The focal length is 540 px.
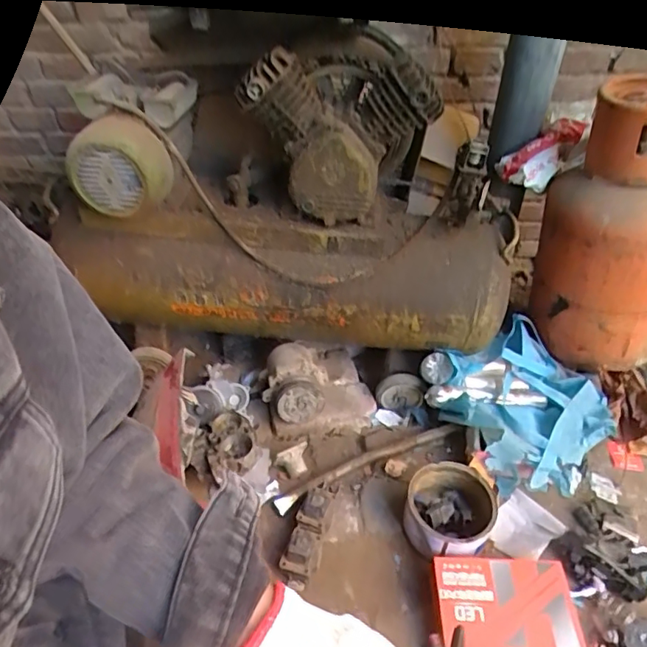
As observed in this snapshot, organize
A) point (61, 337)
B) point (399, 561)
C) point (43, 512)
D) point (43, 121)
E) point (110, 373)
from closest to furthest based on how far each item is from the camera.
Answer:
point (43, 512), point (61, 337), point (110, 373), point (399, 561), point (43, 121)

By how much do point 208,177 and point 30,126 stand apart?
56.5 cm

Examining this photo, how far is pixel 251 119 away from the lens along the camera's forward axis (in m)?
1.002

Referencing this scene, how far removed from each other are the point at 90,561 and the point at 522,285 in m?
1.432

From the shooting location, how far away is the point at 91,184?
0.883m

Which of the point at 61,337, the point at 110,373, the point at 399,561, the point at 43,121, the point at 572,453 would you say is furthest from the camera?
the point at 43,121

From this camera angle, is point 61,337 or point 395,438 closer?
point 61,337

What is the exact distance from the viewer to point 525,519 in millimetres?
988

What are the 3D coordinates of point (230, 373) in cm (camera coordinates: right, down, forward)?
(-21.5, 11.6, 124.0)

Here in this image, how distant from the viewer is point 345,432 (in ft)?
3.766

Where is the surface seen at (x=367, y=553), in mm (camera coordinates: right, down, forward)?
(79, 413, 965)

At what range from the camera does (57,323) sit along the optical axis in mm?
304

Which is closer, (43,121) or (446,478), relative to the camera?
(446,478)

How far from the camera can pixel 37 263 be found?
0.293 metres

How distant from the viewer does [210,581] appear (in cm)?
33.3

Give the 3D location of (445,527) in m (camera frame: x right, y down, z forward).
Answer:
(0.216, 0.362, 0.952)

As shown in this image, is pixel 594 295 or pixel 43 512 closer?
pixel 43 512

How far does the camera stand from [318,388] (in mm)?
1087

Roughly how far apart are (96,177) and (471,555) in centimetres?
87.4

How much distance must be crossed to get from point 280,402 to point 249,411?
0.093 metres

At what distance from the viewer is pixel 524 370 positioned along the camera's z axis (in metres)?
1.172

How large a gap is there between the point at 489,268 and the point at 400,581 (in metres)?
0.586

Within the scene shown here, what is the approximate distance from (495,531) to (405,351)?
39.0 cm
